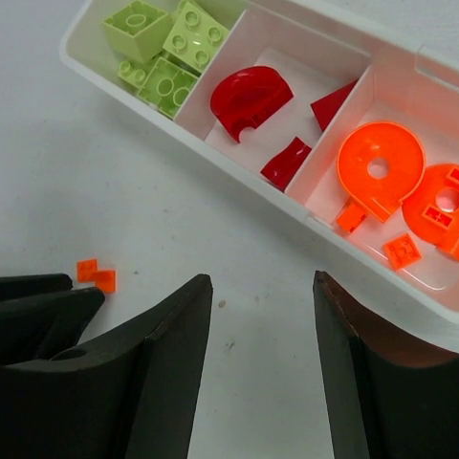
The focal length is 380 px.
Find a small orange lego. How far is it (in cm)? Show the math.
Location: (402, 252)
Edge pixels: (388, 258), (415, 245)
Span in pixels = sqrt((415 - 388)**2 + (258 - 245)**2) = 30 px
True span ~ 1.6 cm
Distance from the camera = focal length * true span / span in pixels = 380 * 1.6 / 30 = 20.3 cm
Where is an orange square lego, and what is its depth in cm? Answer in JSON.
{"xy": [87, 267], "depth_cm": 27.9}
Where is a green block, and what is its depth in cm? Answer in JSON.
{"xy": [138, 29], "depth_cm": 24.0}
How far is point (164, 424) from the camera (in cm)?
8.7
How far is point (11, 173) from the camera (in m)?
0.319
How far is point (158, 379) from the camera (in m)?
0.082
